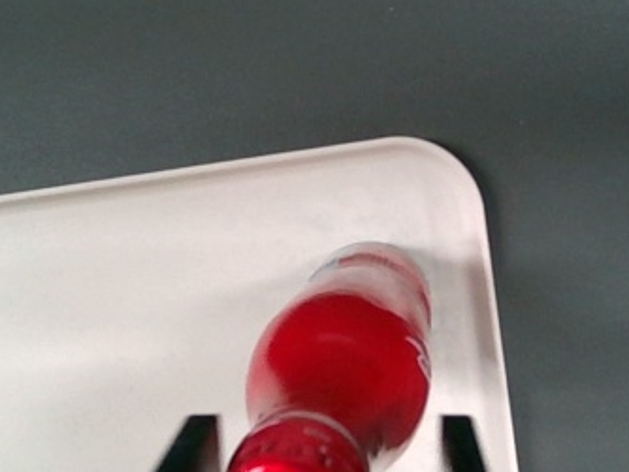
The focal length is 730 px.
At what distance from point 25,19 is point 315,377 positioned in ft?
0.75

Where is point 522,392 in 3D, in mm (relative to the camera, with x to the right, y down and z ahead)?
(89, 66, 306)

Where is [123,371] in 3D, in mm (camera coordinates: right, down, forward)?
(-84, 59, 329)

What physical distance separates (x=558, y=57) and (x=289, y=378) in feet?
0.62

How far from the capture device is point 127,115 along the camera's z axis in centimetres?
31.5

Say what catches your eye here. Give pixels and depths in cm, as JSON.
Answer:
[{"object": "bottle", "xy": [334, 392], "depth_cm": 16.7}]

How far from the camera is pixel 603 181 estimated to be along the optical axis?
0.29 m

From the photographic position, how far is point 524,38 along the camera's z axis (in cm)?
28.8

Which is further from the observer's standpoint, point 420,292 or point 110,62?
point 110,62

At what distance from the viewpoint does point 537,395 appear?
0.31 m

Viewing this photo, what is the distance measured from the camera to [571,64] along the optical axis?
0.29 metres

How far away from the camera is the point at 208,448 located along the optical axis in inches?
5.60

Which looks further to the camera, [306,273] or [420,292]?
[306,273]

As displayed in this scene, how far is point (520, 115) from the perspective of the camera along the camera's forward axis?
0.29 metres

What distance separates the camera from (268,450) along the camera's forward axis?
0.436 feet

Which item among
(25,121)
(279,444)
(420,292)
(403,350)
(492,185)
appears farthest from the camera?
(25,121)

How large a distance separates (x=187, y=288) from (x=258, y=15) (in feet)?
0.40

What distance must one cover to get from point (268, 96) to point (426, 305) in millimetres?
110
